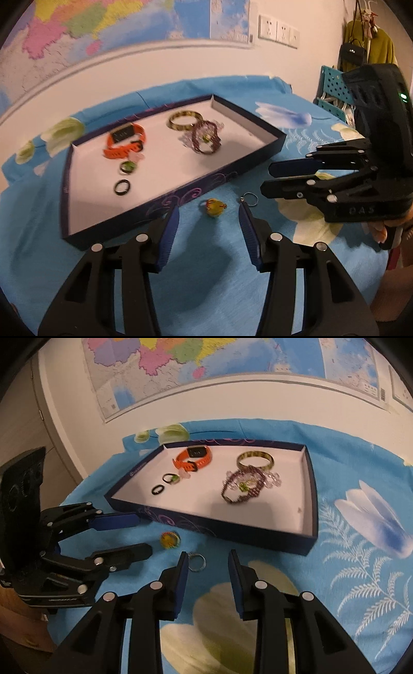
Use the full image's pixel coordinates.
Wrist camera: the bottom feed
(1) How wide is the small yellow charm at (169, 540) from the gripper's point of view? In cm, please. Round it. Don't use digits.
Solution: Two centimetres.
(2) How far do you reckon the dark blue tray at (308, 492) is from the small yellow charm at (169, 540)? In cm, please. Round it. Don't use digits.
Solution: Seventeen centimetres.
